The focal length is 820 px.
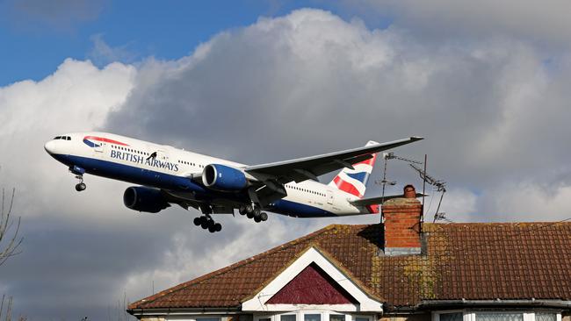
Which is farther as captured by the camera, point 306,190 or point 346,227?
point 306,190

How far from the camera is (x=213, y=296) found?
26797 mm

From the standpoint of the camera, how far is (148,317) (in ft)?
86.3

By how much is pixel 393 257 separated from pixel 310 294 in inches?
181

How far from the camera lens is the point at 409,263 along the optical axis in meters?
28.0

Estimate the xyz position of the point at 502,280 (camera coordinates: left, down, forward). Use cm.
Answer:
(-691, 382, 2616)

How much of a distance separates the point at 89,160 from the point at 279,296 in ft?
71.4

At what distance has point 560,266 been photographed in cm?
2697

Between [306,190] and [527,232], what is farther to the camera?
[306,190]

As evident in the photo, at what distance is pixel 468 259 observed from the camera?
27.9 m

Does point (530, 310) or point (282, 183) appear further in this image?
point (282, 183)

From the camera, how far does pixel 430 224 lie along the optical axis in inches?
1201

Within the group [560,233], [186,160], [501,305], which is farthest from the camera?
[186,160]

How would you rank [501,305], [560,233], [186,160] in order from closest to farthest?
[501,305], [560,233], [186,160]

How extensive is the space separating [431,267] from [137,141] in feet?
77.5

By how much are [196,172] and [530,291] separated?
27.0 m

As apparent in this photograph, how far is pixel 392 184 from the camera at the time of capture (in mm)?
47781

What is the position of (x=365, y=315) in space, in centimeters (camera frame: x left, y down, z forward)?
(-243, 473, 2505)

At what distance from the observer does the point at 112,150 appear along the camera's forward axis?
1761 inches

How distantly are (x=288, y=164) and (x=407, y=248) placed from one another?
19472 millimetres

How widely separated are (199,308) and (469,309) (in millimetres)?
8409

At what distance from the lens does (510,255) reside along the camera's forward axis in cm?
2791

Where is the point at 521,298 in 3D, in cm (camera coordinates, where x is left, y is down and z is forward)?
(-706, 414, 2456)
